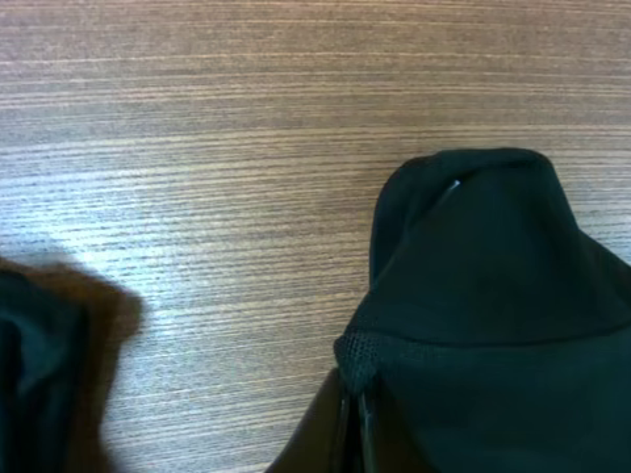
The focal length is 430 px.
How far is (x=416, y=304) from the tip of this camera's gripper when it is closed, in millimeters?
98

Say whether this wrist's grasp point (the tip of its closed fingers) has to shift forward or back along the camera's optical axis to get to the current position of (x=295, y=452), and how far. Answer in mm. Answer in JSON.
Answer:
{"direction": "back", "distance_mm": 35}

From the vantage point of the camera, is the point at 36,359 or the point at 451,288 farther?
the point at 451,288

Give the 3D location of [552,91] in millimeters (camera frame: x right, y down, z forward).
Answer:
(113, -69, 192)

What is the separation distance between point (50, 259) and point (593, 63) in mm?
259

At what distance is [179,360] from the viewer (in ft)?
0.593

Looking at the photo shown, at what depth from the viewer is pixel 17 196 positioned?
185 mm

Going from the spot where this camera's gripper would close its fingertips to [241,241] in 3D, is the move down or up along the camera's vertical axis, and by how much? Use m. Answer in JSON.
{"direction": "up", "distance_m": 0.032}

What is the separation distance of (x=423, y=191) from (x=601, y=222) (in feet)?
0.287

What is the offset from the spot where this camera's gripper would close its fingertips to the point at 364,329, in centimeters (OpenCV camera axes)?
(1.3, 0.6, 9.0)

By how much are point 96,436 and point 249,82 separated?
6.25 inches

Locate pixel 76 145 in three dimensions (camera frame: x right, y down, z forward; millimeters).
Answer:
(-98, -38, 187)

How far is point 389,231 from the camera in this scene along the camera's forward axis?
18.6 centimetres

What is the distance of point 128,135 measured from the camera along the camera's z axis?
18.7 cm

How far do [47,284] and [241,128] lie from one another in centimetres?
10.1

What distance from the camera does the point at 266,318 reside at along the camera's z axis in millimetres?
182

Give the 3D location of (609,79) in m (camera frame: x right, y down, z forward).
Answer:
(0.143, -0.077, 0.193)

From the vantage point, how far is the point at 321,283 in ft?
0.603

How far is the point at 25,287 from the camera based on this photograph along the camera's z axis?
155 mm

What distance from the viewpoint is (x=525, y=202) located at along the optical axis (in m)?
0.187

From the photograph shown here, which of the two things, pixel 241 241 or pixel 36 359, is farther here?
pixel 241 241

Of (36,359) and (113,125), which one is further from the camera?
(113,125)

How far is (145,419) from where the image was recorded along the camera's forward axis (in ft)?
0.587

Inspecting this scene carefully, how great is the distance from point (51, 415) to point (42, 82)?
0.132 meters

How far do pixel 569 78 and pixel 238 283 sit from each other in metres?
0.181
